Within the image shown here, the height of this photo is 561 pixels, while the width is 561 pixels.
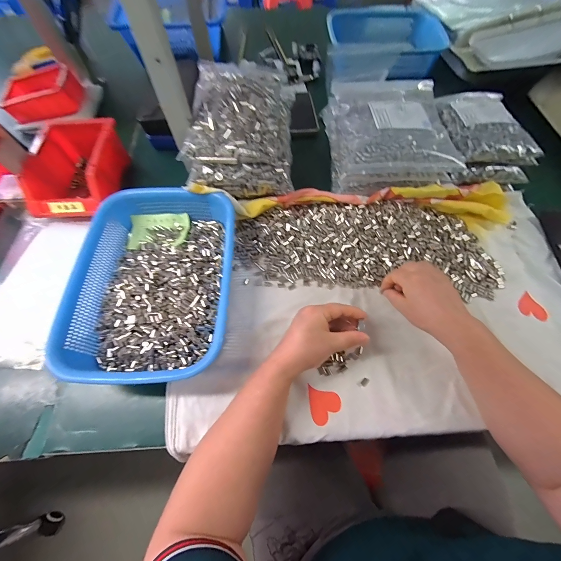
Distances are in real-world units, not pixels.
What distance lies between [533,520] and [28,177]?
2.900 feet

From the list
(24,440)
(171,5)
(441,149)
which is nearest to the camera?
(24,440)

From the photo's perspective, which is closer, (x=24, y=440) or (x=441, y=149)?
(x=24, y=440)

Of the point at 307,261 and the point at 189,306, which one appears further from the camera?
the point at 307,261

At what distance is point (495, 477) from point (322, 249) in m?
0.433

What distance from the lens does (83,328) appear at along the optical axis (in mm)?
348

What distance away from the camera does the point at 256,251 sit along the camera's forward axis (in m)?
0.448

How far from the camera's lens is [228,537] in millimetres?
256

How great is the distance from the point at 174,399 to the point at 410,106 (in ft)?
1.950

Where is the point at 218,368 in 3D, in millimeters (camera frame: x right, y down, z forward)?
(-84, 120, 361)

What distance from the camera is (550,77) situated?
1.876 ft

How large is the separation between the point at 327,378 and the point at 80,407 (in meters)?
0.324

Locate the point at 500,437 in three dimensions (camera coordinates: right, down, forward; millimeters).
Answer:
(257, 183, 311)

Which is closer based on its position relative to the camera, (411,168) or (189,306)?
(189,306)

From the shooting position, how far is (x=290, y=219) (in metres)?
0.455

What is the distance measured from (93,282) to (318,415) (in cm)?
35.6

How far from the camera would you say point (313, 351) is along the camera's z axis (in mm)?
314

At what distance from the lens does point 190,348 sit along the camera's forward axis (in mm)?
350

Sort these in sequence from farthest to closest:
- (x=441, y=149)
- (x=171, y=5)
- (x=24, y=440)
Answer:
(x=171, y=5)
(x=441, y=149)
(x=24, y=440)

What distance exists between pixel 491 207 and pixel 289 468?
551mm

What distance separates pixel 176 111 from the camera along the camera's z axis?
38.9 cm

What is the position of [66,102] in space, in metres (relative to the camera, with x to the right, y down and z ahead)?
(-0.458, -0.381, 0.568)

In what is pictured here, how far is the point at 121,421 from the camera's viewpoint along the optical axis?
335 millimetres
